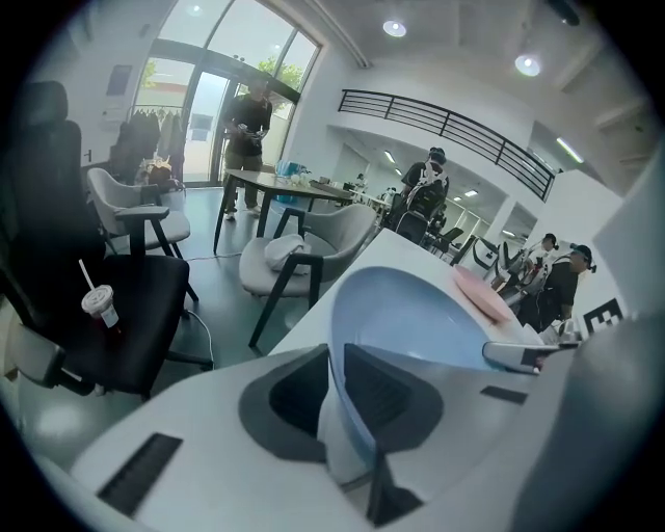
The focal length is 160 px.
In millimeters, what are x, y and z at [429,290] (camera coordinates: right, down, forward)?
(110, 26, 161)

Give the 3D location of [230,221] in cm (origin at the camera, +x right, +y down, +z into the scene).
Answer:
(-137.1, -61.0, 183.1)

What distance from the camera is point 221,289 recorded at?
981 millimetres

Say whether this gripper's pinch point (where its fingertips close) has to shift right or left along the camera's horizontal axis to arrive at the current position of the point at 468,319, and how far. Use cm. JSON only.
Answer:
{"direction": "right", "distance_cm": 14.8}

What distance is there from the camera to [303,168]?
123.03 inches

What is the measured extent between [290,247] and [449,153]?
14.139ft

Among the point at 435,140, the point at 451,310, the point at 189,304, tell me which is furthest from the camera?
the point at 435,140

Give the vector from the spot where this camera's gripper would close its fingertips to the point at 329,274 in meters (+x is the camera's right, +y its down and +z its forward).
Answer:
(-0.019, -0.026, 0.461)

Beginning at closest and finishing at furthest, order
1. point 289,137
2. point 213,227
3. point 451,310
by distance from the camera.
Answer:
point 451,310
point 213,227
point 289,137

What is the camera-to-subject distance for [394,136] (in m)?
3.129

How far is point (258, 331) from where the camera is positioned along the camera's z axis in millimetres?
671

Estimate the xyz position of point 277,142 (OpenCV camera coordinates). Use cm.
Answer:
(-144.5, -328.2, 335.7)

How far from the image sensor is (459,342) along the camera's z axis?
0.140m

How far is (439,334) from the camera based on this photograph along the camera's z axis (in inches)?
5.87

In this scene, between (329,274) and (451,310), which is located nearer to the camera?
(451,310)

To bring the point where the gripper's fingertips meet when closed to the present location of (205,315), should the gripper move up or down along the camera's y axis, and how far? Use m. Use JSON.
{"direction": "down", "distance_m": 0.241}

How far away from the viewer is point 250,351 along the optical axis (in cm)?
73.2

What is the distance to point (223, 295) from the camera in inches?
37.31

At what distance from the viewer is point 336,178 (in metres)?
5.782

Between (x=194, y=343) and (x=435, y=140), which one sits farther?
(x=435, y=140)

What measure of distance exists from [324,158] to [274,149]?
1.845m

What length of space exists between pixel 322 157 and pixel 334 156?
2.033ft

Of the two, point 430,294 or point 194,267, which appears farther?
point 194,267

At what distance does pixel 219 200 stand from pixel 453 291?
10.837 feet

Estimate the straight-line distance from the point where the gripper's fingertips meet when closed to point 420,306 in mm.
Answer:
103

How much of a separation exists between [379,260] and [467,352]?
0.785ft

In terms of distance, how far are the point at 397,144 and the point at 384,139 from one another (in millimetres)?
372
